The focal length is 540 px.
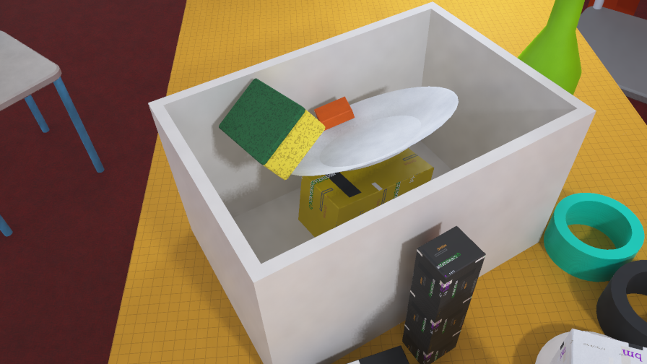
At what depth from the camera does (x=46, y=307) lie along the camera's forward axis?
5.434ft

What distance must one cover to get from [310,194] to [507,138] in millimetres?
259

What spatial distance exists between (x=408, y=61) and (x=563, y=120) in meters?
0.249

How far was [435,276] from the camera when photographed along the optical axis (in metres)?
0.472

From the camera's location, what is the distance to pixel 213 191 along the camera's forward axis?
480 mm

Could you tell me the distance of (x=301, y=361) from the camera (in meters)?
0.552

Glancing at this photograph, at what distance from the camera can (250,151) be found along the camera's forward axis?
53.7 centimetres

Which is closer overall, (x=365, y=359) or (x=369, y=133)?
(x=365, y=359)

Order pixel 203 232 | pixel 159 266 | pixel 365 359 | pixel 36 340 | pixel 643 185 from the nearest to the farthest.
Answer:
pixel 365 359, pixel 203 232, pixel 159 266, pixel 643 185, pixel 36 340

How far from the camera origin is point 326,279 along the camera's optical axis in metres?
0.470

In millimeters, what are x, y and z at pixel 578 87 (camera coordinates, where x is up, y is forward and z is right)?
(162, 914, 434)

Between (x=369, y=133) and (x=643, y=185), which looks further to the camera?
(x=643, y=185)

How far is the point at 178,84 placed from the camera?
955 millimetres

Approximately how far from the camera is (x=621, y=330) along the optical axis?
1.907ft

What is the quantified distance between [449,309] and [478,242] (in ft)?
0.367

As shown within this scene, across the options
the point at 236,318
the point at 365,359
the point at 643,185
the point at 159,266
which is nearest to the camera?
the point at 365,359

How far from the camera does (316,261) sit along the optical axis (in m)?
0.442

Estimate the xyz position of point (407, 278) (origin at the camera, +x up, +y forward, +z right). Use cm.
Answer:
(-10.0, 55.8, 8.7)

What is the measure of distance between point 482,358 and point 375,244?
8.87 inches

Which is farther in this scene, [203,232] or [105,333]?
[105,333]

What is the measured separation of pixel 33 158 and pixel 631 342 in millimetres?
2142

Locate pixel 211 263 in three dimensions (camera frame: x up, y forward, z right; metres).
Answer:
(-0.103, 0.676, -0.141)

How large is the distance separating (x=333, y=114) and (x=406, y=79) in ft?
0.501
